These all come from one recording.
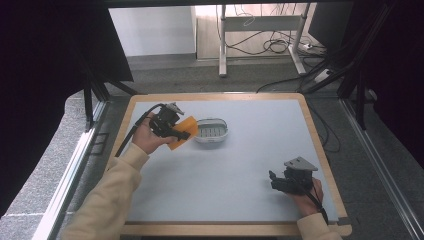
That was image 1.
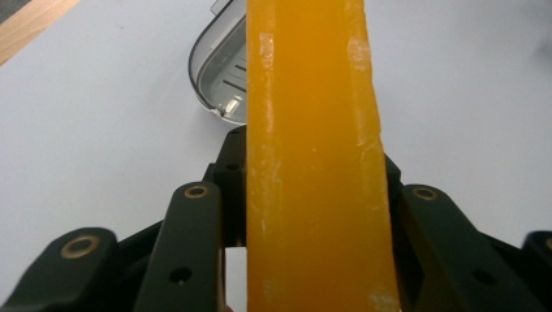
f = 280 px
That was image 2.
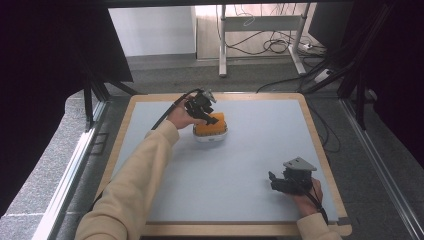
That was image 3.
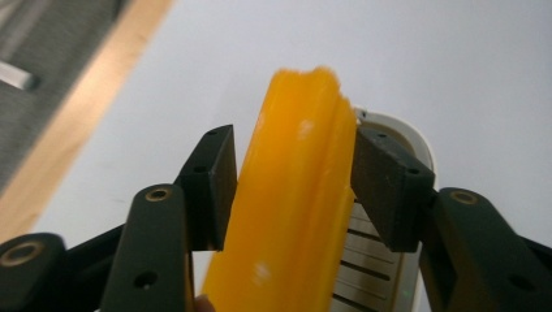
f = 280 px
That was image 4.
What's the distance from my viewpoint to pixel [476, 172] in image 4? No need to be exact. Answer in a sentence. Pixel [476, 172] in image 4 appears at a camera distance of 7 inches.
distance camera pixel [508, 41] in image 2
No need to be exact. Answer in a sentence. The camera is separated from pixel [508, 41] in image 2 by 11 inches.
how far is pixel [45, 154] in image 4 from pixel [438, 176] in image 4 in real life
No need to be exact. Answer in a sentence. The distance separating pixel [438, 176] in image 4 and pixel [45, 154] in image 4 is roughly 12 inches.
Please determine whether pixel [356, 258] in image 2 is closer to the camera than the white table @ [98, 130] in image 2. yes
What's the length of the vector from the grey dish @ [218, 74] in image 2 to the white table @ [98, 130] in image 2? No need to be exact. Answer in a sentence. The Euclidean distance from the grey dish @ [218, 74] in image 2 to the white table @ [98, 130] in image 2 measures 5 inches.
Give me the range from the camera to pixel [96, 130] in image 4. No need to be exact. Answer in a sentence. Pixel [96, 130] in image 4 has a depth from the camera of 9 inches.
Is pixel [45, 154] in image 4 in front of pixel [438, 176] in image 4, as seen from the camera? no
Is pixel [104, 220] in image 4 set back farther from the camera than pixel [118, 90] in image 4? no
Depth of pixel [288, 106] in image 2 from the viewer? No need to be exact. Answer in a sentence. Pixel [288, 106] in image 2 is at a depth of 3 inches.
